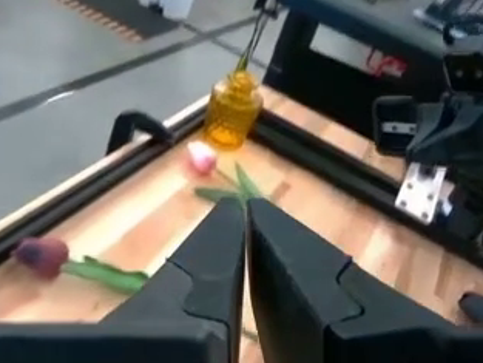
What does the maroon tulip located at x=39, y=252 measure across, in m? Leave out the unit. 0.037
Can you estimate how far the yellow vase located at x=235, y=96 is from the maroon tulip located at x=39, y=252, in m? Leave out the unit. 0.347
How far is the yellow vase located at x=235, y=96 from where the picture was taken, in m? Leave out the unit. 0.681
